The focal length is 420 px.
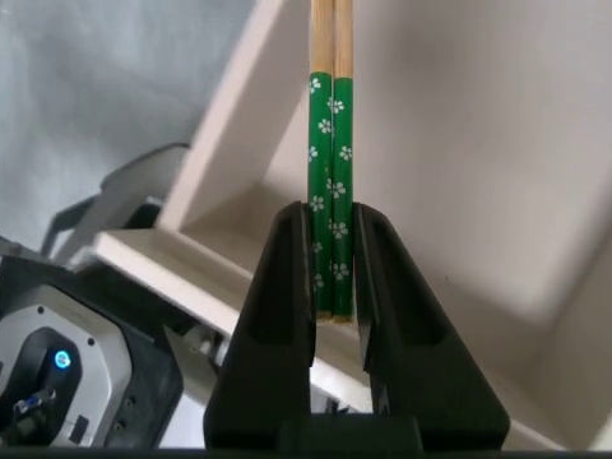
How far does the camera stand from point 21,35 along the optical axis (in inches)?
37.02

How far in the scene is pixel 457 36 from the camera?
38.4 cm

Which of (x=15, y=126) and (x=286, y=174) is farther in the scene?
(x=15, y=126)

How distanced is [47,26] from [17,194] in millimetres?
400

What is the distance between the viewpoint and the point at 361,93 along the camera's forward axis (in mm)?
400

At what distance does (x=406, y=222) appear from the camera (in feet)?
1.309

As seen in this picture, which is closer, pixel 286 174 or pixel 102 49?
pixel 286 174

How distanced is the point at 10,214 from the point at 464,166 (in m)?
1.071

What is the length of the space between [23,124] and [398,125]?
0.949 m

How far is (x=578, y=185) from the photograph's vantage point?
0.365 metres

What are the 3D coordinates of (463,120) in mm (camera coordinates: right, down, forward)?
(146, -101, 386)

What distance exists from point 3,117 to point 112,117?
318mm

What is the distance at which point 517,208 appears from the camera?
0.378 meters

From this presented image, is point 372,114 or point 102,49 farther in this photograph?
point 102,49

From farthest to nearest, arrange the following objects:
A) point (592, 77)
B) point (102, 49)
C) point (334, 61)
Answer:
1. point (102, 49)
2. point (592, 77)
3. point (334, 61)

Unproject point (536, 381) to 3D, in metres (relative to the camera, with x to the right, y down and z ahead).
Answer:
(0.193, 0.128, 0.349)

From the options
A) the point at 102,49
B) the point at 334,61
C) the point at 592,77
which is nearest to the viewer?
the point at 334,61

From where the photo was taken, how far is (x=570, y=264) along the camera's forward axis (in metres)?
0.368

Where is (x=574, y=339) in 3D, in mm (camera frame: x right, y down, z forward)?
(212, 87, 329)

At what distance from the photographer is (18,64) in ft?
3.106

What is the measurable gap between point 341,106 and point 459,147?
26.1 centimetres

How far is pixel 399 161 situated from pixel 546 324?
0.198m

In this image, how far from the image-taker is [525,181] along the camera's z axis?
37.5 centimetres
